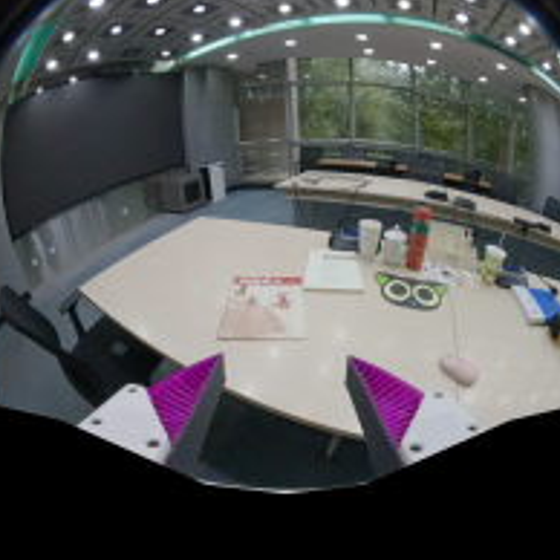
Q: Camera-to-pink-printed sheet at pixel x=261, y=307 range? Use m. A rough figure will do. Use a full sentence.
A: The range from the camera to the pink-printed sheet at pixel x=261, y=307 is 0.7 m.
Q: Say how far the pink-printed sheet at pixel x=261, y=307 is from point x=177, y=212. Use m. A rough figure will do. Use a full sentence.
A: The vector from the pink-printed sheet at pixel x=261, y=307 to point x=177, y=212 has a length of 4.1 m.
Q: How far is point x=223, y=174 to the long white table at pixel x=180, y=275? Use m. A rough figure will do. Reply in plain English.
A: Straight-line distance, point x=223, y=174 to the long white table at pixel x=180, y=275: 4.2 m.
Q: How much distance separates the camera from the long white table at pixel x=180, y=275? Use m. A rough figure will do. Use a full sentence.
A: The long white table at pixel x=180, y=275 has a depth from the camera of 0.9 m.
